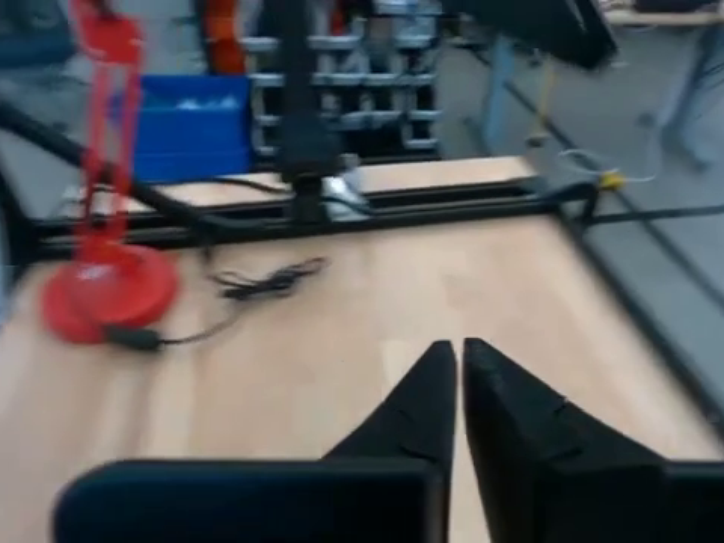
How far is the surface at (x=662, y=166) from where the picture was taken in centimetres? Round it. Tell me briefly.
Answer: The surface at (x=662, y=166) is at a depth of 258 centimeters.
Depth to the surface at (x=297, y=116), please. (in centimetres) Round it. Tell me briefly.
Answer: The surface at (x=297, y=116) sits 59 centimeters from the camera.
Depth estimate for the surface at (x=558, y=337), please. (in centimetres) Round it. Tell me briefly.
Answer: In camera coordinates, the surface at (x=558, y=337) has a depth of 55 centimeters.
